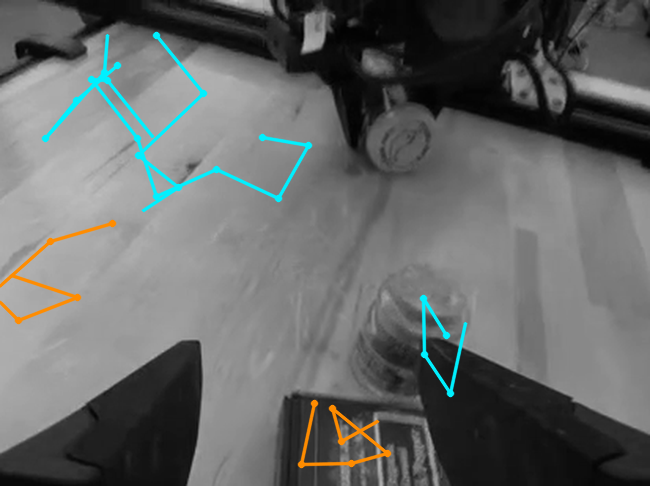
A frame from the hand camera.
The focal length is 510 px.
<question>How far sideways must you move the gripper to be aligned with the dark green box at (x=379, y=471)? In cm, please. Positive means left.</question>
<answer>-3.0</answer>
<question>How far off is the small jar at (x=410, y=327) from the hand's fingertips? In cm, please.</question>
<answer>10.9</answer>
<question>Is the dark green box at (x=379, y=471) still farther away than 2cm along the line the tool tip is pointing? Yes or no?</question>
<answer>yes</answer>
